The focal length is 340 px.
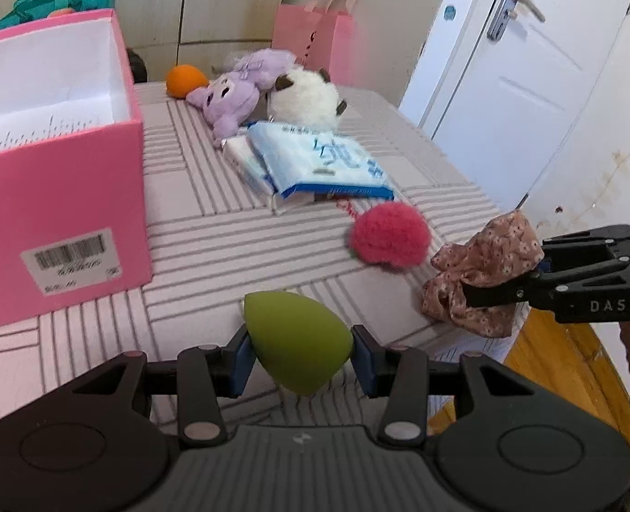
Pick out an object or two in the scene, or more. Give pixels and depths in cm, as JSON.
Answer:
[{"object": "orange ball", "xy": [184, 80], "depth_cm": 32.7}, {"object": "purple plush toy", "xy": [234, 94], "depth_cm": 29.3}, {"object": "striped tablecloth", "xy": [213, 240], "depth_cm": 23.0}, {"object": "white fluffy plush", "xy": [305, 98], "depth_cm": 29.7}, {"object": "fluffy red pompom", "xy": [390, 238], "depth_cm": 23.8}, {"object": "open pink box", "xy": [40, 226], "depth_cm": 11.4}]

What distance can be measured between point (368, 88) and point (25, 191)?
31.64 inches

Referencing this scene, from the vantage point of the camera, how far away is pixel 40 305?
147 millimetres

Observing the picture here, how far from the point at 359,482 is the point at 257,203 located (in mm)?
240

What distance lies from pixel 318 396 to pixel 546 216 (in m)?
1.57

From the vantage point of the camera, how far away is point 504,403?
0.07 metres

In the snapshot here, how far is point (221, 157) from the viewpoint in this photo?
293mm

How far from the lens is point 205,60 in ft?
3.21

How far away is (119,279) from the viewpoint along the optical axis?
0.17 meters

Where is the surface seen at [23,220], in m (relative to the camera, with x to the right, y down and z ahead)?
(-0.125, -0.015, 0.106)

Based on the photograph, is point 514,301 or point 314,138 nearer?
point 514,301

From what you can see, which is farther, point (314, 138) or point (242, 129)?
point (242, 129)

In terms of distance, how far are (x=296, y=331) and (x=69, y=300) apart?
0.14 meters

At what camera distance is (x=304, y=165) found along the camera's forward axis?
0.832ft

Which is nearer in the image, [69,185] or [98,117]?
[69,185]

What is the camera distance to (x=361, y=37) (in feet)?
2.36

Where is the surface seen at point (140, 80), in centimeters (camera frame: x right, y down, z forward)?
(-45.0, -45.8, 72.1)

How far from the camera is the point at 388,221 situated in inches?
9.49
